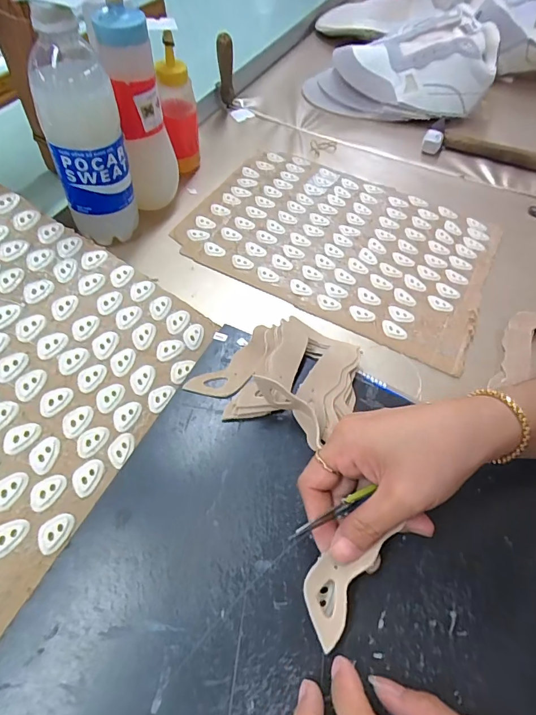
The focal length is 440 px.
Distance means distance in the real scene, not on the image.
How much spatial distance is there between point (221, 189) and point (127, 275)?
198 millimetres

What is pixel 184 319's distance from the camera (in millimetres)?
390

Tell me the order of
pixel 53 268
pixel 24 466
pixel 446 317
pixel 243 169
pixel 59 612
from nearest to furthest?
pixel 59 612 → pixel 24 466 → pixel 53 268 → pixel 446 317 → pixel 243 169

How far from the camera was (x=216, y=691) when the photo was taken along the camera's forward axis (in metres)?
0.238

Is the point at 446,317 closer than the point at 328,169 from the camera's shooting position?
Yes

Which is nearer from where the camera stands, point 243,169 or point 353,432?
point 353,432

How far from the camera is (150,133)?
0.434 meters

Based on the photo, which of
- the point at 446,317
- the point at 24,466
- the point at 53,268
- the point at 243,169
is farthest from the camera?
the point at 243,169

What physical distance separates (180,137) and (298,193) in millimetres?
151

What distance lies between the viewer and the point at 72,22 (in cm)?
31.6

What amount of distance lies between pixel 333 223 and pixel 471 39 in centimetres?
38.0

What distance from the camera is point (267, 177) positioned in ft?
1.781

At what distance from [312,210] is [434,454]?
354 mm

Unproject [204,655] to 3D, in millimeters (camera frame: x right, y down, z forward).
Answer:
(-36, 167, 246)

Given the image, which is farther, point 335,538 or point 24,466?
point 24,466

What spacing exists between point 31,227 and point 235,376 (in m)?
0.221

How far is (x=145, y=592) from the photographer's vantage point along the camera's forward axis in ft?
0.858

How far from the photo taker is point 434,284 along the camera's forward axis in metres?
0.455

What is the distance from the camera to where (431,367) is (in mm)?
394

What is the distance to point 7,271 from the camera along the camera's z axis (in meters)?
0.352

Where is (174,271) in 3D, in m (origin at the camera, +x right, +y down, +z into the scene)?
(-0.096, -0.088, 0.448)

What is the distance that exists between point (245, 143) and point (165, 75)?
15.3 cm

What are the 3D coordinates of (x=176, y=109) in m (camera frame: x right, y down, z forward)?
(-0.101, -0.274, 0.485)
